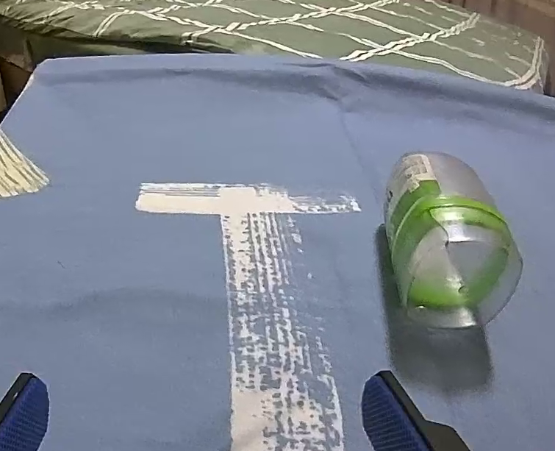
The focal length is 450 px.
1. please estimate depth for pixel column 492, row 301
175 mm, roughly.
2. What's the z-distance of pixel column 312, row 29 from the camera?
Looks like 1202 mm.
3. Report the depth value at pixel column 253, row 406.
It's roughly 148 mm from the lens.
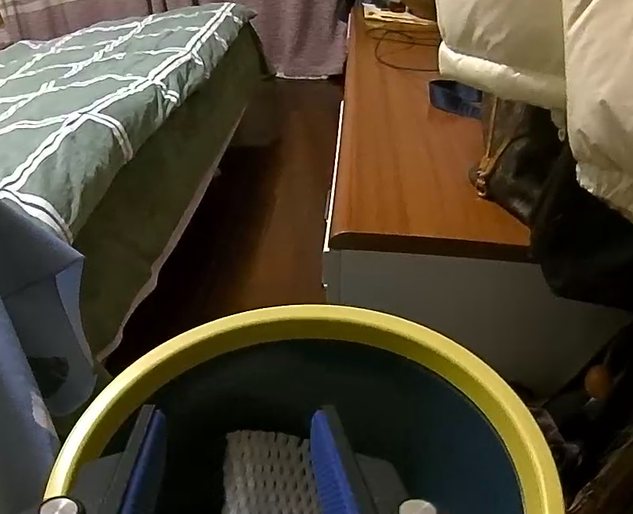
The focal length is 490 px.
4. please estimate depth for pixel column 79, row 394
498 mm, roughly.
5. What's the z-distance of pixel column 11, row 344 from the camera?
Looks like 281 mm.
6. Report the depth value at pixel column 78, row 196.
It's roughly 711 mm from the lens.
